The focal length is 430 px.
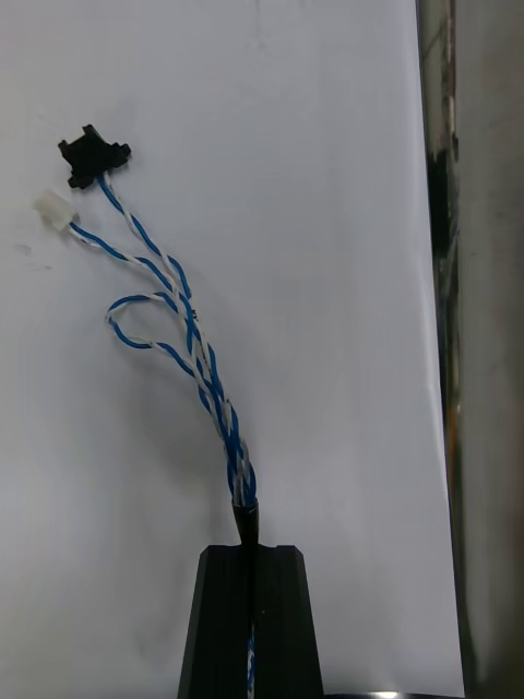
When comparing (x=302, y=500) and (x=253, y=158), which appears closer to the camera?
(x=253, y=158)

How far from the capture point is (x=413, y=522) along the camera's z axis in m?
0.130

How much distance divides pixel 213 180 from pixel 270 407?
6.0 centimetres

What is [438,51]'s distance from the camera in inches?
3.70

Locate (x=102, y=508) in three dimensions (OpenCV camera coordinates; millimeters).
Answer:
(-43, 46, 123)

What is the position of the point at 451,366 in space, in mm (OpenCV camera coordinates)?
(53, 5, 115)

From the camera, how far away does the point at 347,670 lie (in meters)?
0.144

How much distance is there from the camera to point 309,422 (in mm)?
120

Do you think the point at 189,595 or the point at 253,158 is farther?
the point at 189,595

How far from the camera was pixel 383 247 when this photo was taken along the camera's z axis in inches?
4.26

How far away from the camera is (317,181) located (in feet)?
0.339

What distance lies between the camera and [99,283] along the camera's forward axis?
0.106 metres

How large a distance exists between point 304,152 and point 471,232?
43 millimetres

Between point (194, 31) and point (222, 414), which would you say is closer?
point (194, 31)

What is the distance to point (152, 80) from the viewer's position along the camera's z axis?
0.095 meters

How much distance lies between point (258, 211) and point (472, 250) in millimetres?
52

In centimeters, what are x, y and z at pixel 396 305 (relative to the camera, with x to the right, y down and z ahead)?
(3.8, -1.1, 11.2)

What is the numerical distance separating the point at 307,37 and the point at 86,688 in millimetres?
199

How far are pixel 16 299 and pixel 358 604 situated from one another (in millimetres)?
135

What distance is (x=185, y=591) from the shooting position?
0.436 ft

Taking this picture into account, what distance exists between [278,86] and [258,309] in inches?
2.03
